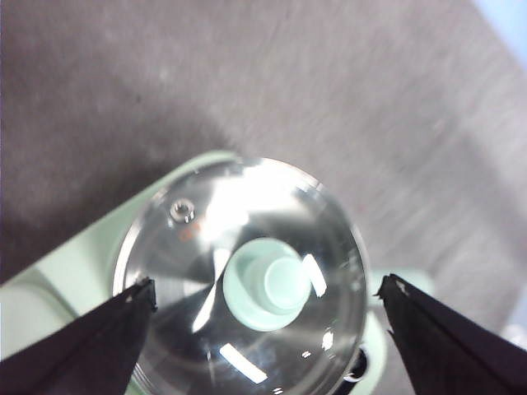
What depth would a depth sensor at the camera report for the lid at (207, 239), in cm?
21.1
sideways offset the lid at (207, 239) vs gripper
In cm, please.
left 3.6
